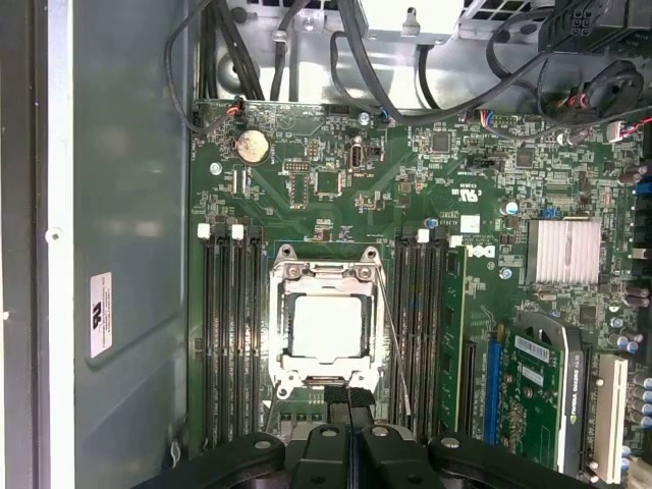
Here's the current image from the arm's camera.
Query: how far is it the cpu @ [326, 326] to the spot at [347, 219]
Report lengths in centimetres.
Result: 7.2
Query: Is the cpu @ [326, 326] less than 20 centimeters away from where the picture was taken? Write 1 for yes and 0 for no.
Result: 0
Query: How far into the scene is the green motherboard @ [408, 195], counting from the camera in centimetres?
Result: 27.0
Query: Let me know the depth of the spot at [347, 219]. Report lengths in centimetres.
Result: 26.8
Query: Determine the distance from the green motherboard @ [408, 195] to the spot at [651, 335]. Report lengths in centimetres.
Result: 19.5
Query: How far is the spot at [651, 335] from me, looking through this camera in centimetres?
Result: 27.4
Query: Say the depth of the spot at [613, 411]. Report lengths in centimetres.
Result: 27.0
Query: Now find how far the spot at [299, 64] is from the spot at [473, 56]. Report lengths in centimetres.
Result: 12.3
